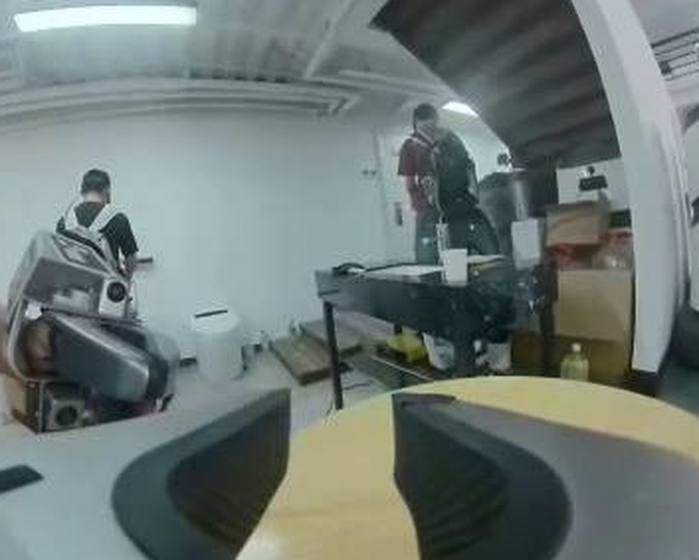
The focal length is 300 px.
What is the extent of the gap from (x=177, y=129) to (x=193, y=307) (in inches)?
69.68

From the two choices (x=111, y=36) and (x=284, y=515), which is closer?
(x=284, y=515)

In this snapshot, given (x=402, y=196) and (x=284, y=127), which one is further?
(x=402, y=196)

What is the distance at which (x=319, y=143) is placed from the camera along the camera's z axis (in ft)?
10.398

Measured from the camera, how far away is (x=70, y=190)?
2.073m

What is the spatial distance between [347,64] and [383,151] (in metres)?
1.233

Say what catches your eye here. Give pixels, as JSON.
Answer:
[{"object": "dark workbench", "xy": [428, 278]}]

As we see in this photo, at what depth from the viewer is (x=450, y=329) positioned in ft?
2.470

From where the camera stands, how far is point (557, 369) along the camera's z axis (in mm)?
1049

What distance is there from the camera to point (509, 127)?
2455 millimetres

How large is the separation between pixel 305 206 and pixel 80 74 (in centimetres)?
265.7

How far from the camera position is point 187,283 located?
8.593 ft

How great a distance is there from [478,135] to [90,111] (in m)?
5.173

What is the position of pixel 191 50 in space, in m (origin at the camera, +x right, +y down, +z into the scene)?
(-1.398, -2.005, 2.007)

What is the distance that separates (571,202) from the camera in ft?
4.518

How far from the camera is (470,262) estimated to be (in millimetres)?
1077

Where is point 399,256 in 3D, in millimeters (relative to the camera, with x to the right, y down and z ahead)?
(600, -283, 3612)

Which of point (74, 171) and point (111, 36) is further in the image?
point (74, 171)
